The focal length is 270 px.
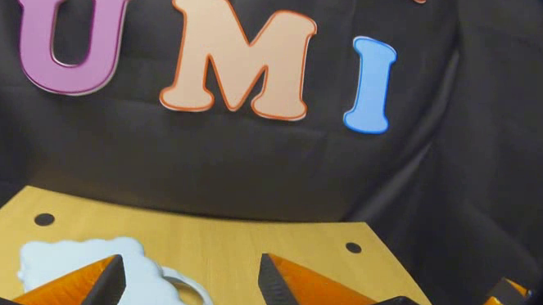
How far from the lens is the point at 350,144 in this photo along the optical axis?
65.5 centimetres

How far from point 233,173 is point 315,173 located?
21.2cm

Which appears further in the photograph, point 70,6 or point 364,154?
point 364,154

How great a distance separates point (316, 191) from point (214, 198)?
0.27m

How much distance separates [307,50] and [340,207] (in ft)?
1.60

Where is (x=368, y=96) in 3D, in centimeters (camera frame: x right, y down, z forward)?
(25.2, -15.4, 61.6)

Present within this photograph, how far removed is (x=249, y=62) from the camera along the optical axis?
504 mm

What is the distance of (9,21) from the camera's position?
0.28m

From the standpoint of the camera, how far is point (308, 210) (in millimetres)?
710

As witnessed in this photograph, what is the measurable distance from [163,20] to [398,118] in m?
0.64

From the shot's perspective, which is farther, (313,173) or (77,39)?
(313,173)

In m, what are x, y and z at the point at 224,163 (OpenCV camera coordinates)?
(-0.106, 0.028, 0.591)

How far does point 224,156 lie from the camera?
23.02 inches

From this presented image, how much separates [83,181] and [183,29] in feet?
1.54

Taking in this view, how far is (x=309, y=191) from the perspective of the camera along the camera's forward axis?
685mm

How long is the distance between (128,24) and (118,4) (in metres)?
0.06

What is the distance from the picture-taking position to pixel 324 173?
675 mm

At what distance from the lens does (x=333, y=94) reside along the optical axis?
593mm

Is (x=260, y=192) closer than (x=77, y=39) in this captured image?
No

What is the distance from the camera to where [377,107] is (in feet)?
2.08

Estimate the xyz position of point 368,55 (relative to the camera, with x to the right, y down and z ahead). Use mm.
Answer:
(255, -261, 577)
